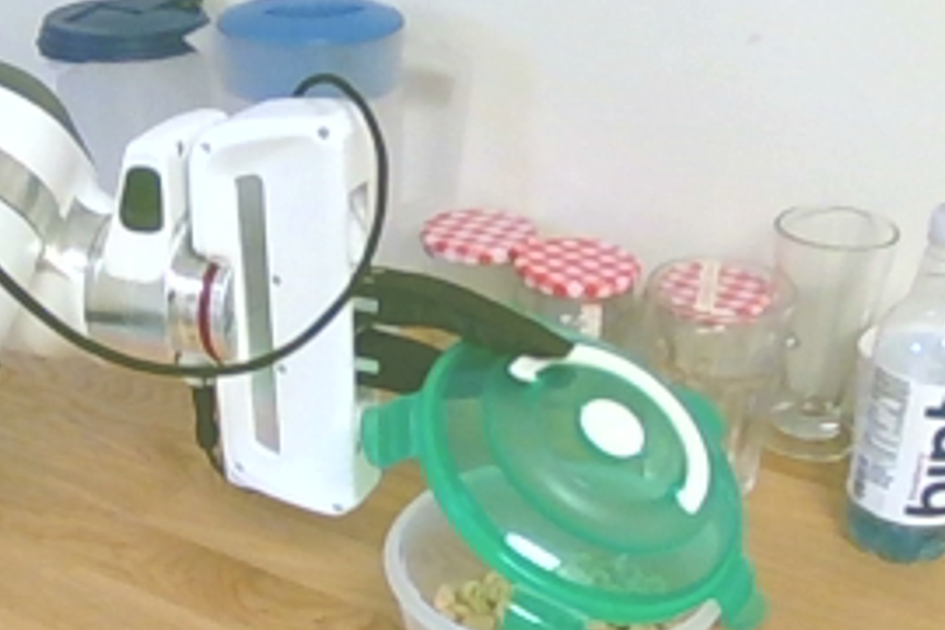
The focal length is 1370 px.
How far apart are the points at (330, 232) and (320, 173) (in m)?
0.028
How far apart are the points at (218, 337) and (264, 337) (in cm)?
2.2
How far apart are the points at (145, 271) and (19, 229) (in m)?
0.060
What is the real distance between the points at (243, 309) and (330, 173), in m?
0.089
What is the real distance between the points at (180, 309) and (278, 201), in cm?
7.4
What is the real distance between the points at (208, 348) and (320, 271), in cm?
7.2
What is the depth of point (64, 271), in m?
0.645
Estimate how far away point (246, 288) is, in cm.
64.3
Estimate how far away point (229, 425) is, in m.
0.682
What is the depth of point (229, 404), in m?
0.676
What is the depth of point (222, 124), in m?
0.599
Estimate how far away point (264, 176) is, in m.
0.607
